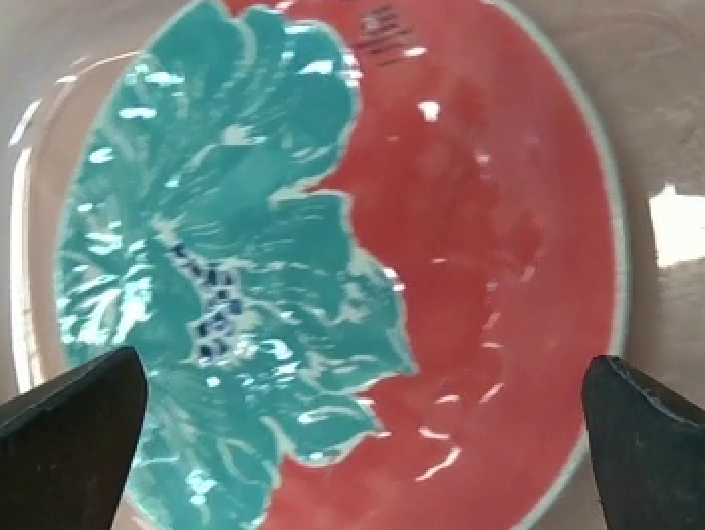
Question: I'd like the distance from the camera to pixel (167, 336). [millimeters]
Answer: About 297 mm.

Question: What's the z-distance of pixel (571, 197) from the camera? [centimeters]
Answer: About 22.3 cm.

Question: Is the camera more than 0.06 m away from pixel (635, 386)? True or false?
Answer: True.

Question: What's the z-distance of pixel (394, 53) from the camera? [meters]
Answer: About 0.256 m.

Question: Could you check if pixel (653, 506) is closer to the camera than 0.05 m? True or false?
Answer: False.

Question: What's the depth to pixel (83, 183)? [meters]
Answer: About 0.308 m.

